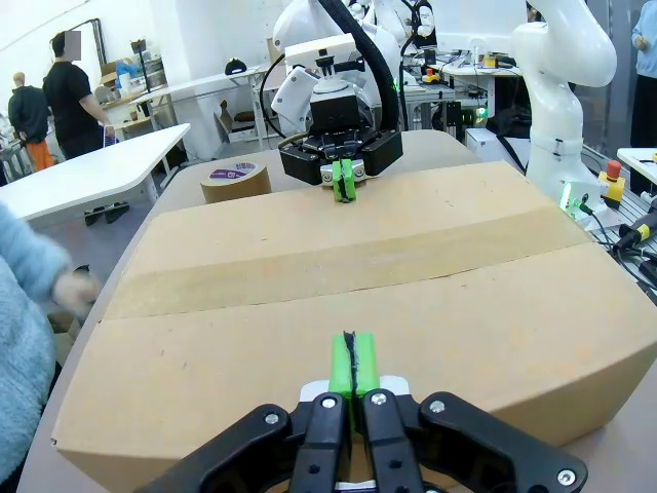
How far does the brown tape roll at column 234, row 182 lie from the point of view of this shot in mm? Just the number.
532
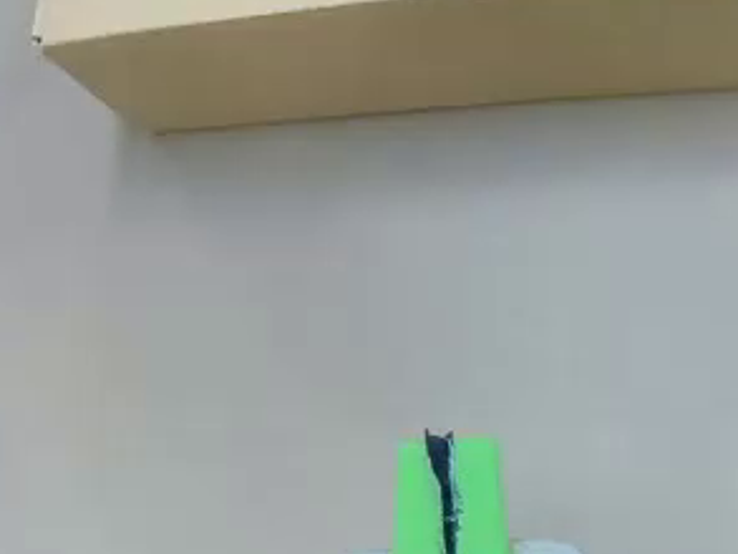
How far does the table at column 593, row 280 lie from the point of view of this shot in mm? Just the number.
383
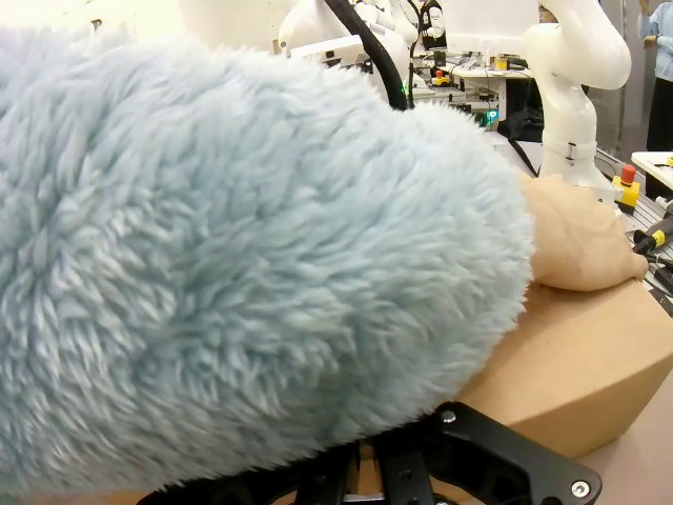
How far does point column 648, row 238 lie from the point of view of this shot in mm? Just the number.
539
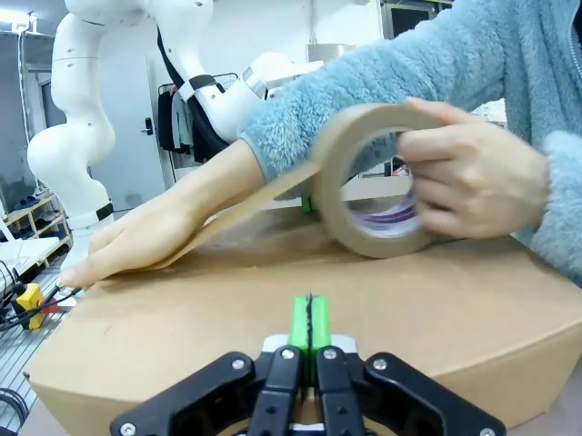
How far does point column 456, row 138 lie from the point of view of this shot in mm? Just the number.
182
